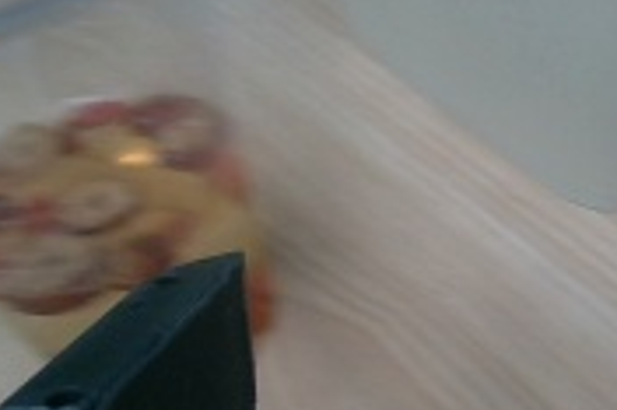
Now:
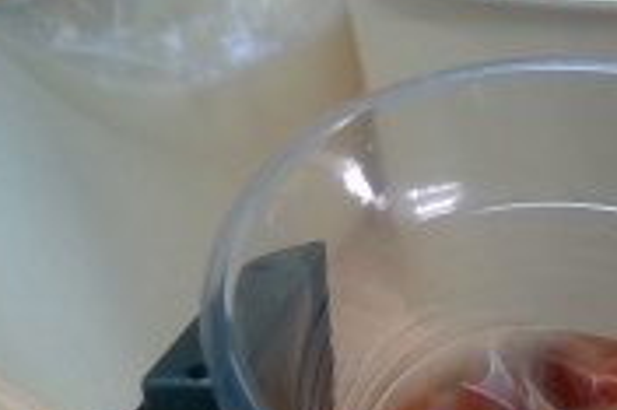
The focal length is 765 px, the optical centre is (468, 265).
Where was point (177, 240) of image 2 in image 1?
out of view
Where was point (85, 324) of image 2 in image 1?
out of view
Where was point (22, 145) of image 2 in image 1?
out of view
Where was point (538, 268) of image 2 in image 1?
out of view
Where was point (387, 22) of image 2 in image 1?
out of view
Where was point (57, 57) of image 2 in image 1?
out of view
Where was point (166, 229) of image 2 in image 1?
out of view
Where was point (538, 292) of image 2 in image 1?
out of view
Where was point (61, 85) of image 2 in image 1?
out of view
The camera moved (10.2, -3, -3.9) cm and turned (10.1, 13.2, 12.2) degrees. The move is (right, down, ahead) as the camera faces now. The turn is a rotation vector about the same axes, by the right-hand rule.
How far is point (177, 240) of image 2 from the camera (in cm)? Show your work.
Match in image 1: out of view, so can't triangulate
Depth: about 21.4 cm
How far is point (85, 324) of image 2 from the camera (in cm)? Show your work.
Match in image 1: out of view, so can't triangulate
Depth: about 20.8 cm
